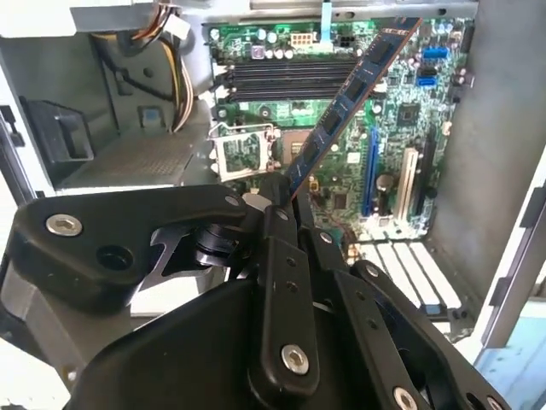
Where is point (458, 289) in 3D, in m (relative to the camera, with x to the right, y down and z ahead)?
(0.193, 0.088, 0.347)

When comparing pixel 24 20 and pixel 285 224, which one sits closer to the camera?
pixel 285 224

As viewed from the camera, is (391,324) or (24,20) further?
(24,20)

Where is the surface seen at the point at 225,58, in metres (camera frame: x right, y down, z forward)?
(-0.044, -0.138, 0.318)

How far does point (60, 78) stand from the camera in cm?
24.5

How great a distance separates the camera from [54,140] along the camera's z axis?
20.9cm

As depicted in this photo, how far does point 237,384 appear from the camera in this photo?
6.1 centimetres

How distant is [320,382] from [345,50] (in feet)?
1.023

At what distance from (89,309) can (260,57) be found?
293 mm

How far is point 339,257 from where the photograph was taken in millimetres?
114

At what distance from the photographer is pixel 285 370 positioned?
0.060 meters

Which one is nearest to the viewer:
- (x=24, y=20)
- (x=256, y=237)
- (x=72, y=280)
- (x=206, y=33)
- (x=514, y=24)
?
(x=72, y=280)

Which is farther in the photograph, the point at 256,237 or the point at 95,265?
the point at 256,237

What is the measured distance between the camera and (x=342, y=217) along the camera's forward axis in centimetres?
40.5

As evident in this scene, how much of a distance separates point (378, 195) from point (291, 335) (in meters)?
0.347

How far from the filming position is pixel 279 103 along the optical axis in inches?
13.40

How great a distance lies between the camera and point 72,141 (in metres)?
0.212

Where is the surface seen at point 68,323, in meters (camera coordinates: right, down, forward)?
(-0.038, 0.022, 0.062)

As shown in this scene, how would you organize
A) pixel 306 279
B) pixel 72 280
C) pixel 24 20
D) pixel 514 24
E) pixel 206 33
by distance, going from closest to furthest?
1. pixel 72 280
2. pixel 306 279
3. pixel 24 20
4. pixel 514 24
5. pixel 206 33

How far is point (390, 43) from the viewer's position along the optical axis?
0.130 meters

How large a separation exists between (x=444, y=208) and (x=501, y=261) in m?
0.140

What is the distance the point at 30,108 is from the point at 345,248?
32.2 centimetres

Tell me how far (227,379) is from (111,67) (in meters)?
0.349
